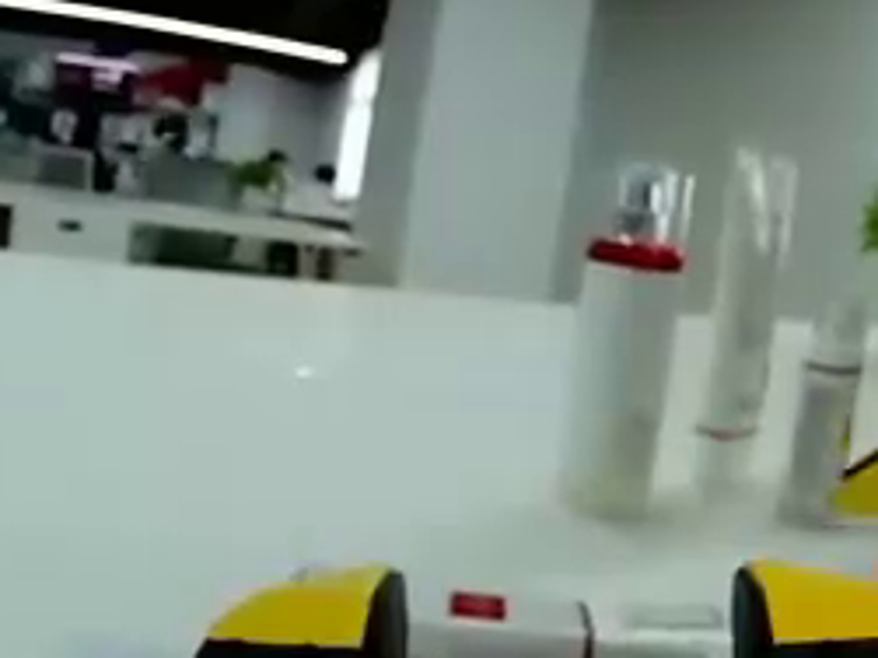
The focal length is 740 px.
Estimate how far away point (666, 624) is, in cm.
18.7
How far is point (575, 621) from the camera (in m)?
0.182
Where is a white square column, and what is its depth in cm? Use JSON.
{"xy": [480, 103], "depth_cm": 302.9}
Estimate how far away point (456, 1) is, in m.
2.948
